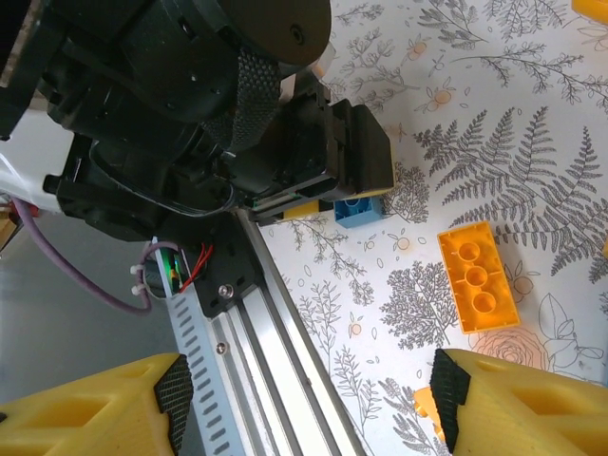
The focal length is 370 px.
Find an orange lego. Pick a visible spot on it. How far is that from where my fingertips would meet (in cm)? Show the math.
Where the fingertips would meet: at (311, 369), depth ≈ 9.3 cm
Orange lego: at (486, 308), depth ≈ 21.5 cm
Ahead = object depth - fingertip depth = 21.5 - 9.3 = 12.2 cm
Right of the fingertips ≈ 10.4 cm
Down from the fingertips ≈ 1.1 cm
Total distance = √(ahead² + right² + down²) = √(12.2² + 10.4² + 1.1²) = 16.1 cm
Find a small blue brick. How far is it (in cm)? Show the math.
Pixel: (353, 213)
Edge pixels: (336, 216), (381, 209)
Span in the image = √((381 - 336)² + (216 - 209)²) = 46 px
Physical span ≈ 3.4 cm
Depth = focal length · physical span / span in the image = 370 · 3.4 / 46 = 27.3 cm
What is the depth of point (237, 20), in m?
0.10
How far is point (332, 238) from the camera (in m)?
0.31
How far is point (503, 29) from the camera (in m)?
0.28
